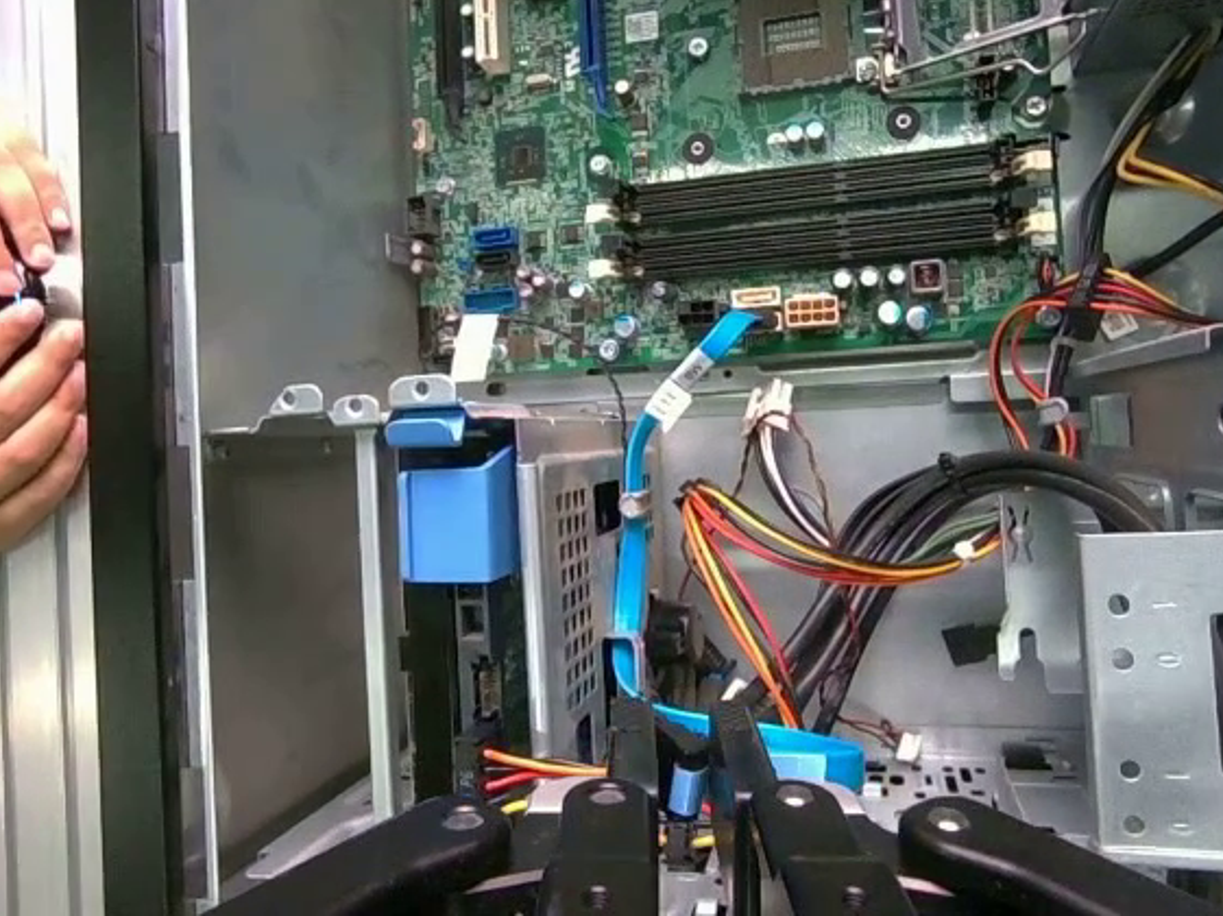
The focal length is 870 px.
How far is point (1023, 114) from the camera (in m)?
0.298
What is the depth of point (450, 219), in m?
0.354
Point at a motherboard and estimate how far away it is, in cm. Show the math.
Pixel: (711, 92)
Endpoints: (415, 121), (1047, 121)
Size in pixels = 1047 - 415 = 632 px
True size ~ 24.0 cm
Depth = focal length * true size / size in pixels = 870 * 24.0 / 632 = 33.0 cm
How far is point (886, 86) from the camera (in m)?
0.308
